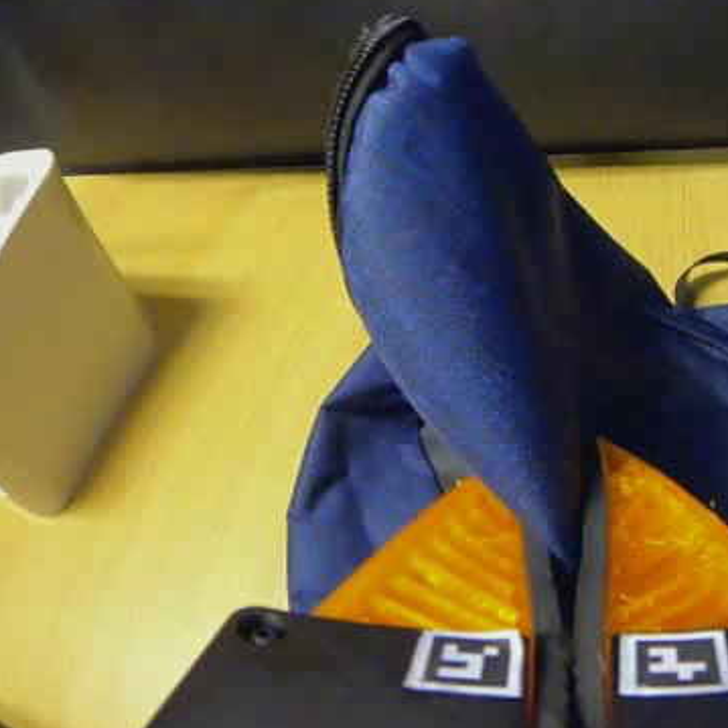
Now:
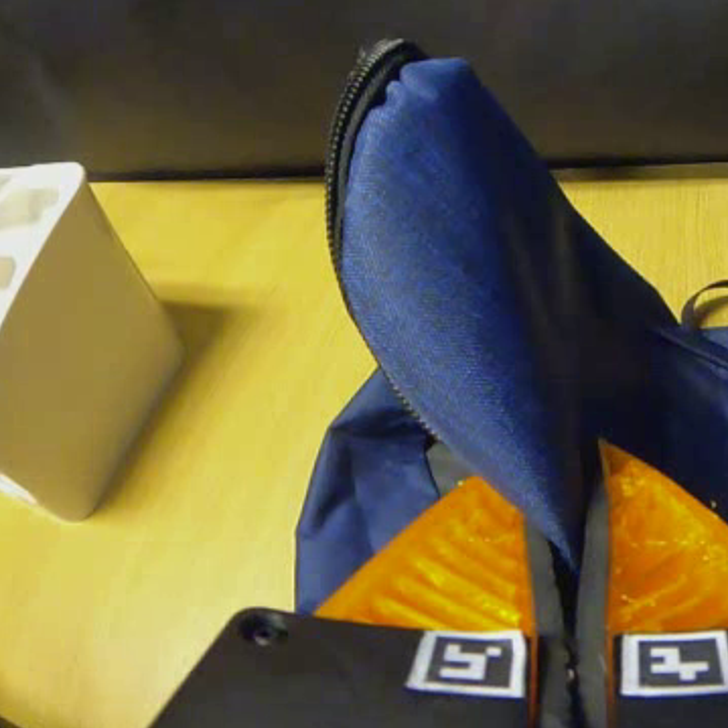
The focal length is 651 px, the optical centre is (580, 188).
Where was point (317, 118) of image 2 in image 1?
[303, 104]
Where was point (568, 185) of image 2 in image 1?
[562, 171]
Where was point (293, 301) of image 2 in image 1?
[267, 293]
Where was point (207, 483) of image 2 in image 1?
[180, 479]
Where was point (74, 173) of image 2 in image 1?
[44, 160]
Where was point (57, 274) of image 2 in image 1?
[26, 264]
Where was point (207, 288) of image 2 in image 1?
[181, 280]
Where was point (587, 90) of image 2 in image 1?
[568, 73]
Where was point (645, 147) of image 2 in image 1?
[633, 132]
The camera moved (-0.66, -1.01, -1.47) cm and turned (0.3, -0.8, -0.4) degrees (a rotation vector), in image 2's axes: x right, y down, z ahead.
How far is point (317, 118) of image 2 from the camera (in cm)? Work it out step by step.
In image 1: (303, 104)
Lens distortion: too large to triangulate
Depth by eye ≈ 55.5 cm
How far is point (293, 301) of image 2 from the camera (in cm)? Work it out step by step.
In image 1: (267, 293)
Lens distortion: too large to triangulate
Depth by eye ≈ 48.4 cm
